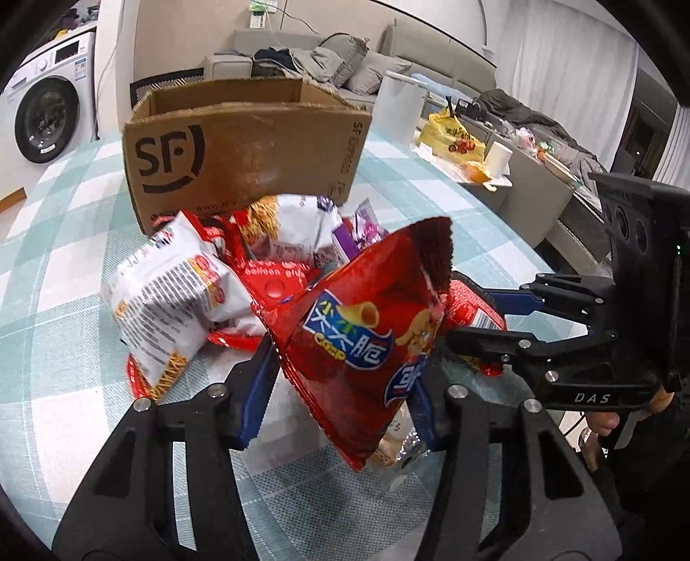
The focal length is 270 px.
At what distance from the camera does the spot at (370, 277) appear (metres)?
0.073 metres.
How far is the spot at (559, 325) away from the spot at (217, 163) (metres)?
0.419 metres.
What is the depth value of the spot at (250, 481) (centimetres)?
11.1 centimetres.
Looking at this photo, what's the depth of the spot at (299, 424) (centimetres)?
14.3 centimetres.
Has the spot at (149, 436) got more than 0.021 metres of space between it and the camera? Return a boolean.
True
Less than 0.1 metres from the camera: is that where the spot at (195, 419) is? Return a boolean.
True
